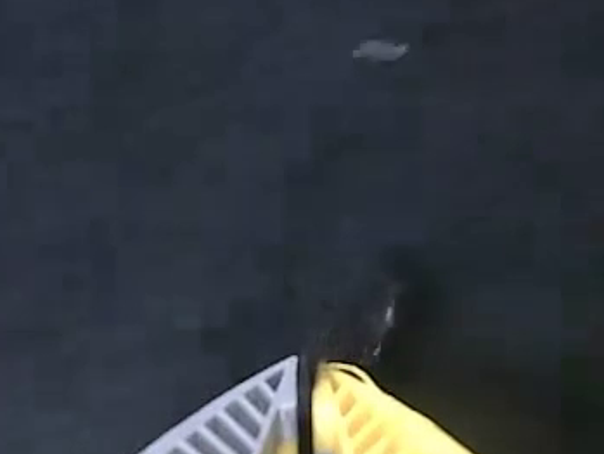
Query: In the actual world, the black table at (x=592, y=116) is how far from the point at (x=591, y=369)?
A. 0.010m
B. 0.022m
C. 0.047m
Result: C. 0.047m
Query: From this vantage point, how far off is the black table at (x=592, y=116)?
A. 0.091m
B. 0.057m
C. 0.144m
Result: C. 0.144m
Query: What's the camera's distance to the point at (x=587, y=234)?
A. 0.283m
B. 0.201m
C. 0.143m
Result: C. 0.143m
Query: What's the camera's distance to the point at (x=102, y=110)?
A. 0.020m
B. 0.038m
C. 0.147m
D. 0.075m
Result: C. 0.147m
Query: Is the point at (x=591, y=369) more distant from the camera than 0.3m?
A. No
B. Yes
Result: A. No
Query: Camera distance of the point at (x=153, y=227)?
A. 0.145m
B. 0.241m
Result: A. 0.145m
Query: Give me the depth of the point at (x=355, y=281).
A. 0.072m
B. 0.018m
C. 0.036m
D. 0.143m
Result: D. 0.143m
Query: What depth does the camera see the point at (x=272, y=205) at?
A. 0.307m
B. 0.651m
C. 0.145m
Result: C. 0.145m
